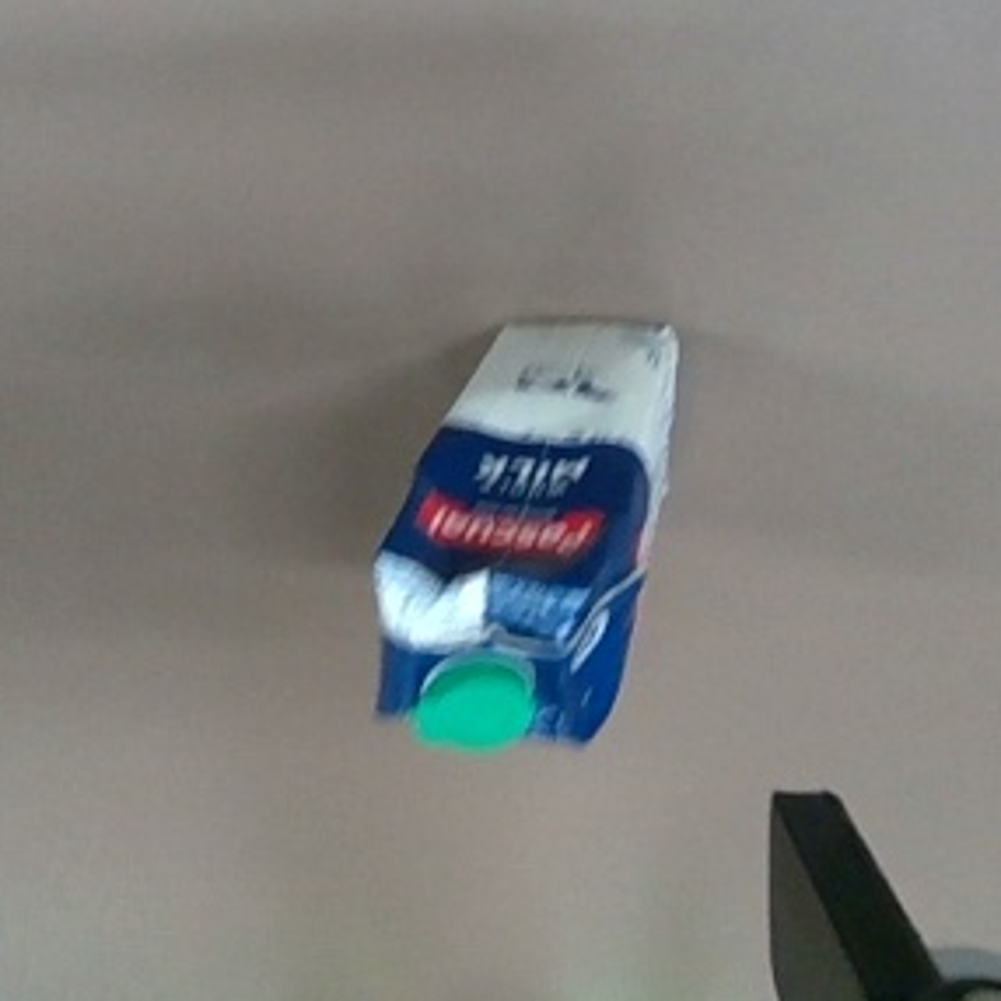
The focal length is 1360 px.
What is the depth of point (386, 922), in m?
0.674
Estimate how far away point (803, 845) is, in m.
0.138
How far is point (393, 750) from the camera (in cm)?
64.1
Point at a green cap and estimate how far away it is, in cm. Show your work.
Location: (477, 701)
Opposite edges: (418, 703), (533, 703)
Size in the image = 533 - 418 = 115 px
Physical size ≈ 3.2 cm
Distance from the camera = focal length · physical size / size in the image = 1360 · 3.2 / 115 = 37.8 cm
